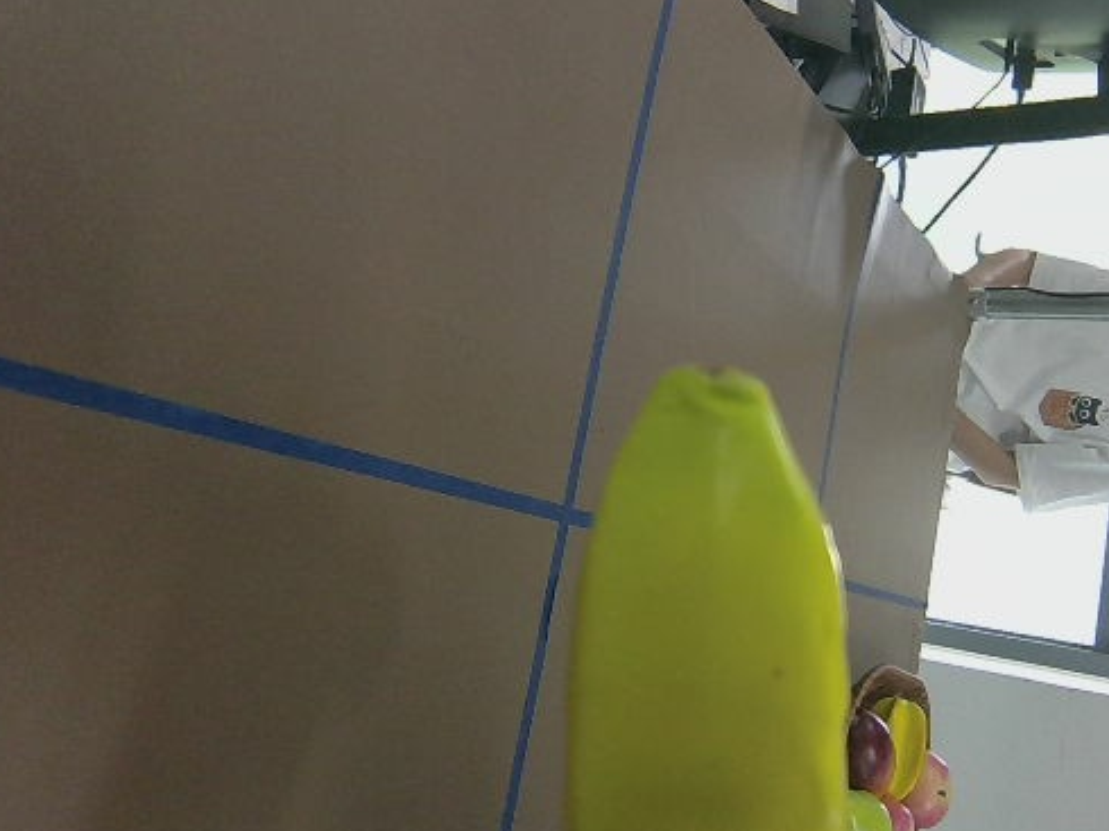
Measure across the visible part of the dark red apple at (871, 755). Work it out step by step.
Actual span ≈ 7.5 cm
Edges: (871, 714), (871, 791)
Span in the image = 791 - 714 = 77 px
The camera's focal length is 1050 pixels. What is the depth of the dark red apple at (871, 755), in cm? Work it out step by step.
Distance = focal length * actual span / span in the image = 1050 * 7.5 / 77 = 102.3 cm
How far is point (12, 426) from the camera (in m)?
0.359
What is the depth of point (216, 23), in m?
0.412
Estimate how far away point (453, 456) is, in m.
0.547
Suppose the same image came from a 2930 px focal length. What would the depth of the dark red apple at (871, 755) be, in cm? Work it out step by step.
Distance = focal length * actual span / span in the image = 2930 * 7.5 / 77 = 285.4 cm
